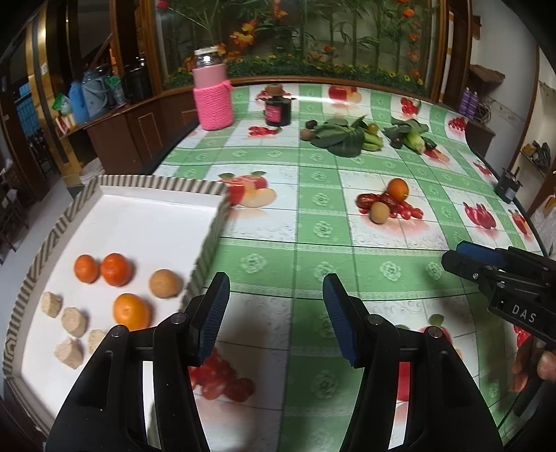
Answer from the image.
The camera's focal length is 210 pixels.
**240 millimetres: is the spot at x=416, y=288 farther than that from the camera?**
no

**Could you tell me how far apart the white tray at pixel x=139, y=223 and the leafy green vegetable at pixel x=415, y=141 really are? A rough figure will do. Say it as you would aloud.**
five hundred two millimetres

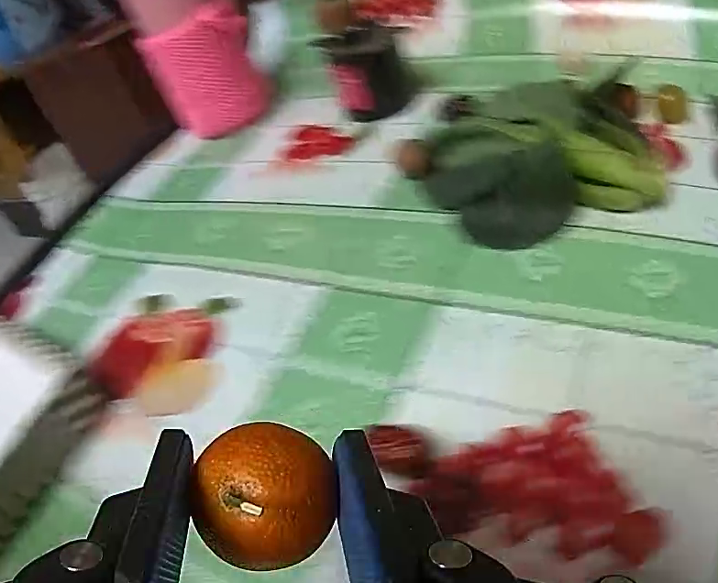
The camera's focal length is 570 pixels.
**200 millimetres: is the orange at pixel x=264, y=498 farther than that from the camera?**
no

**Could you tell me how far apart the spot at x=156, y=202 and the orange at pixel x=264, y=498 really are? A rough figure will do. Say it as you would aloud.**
three hundred forty-nine millimetres

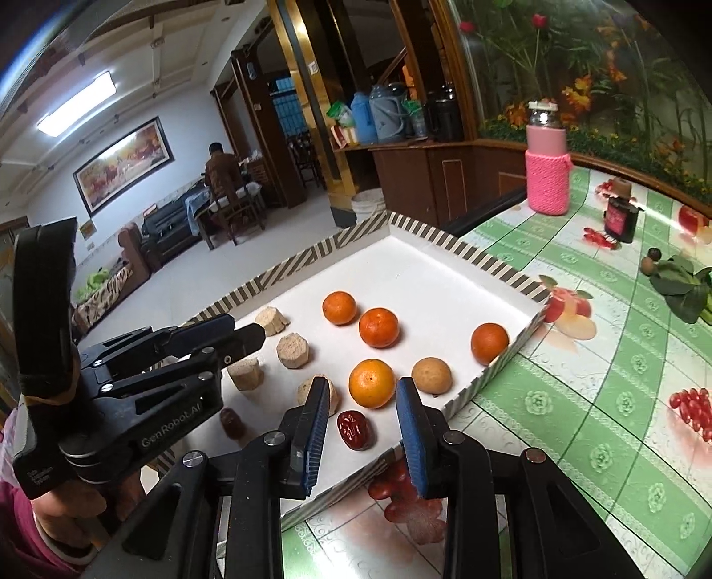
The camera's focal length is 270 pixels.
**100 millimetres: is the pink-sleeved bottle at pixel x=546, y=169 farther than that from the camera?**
yes

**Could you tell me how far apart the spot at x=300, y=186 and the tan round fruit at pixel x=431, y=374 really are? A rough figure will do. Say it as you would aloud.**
three thousand nine hundred thirty-two millimetres

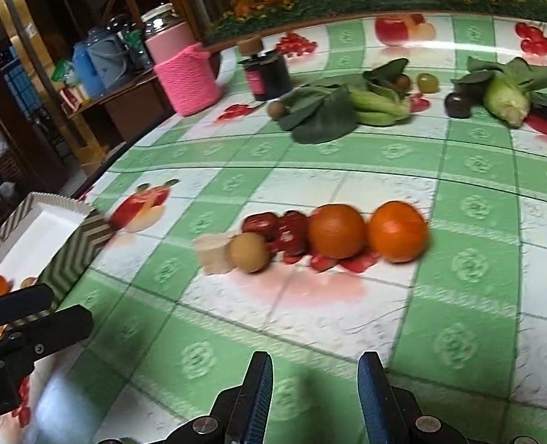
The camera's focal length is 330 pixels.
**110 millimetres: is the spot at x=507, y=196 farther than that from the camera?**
yes

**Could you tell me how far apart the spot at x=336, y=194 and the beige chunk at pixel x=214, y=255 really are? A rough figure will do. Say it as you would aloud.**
ninety-six millimetres

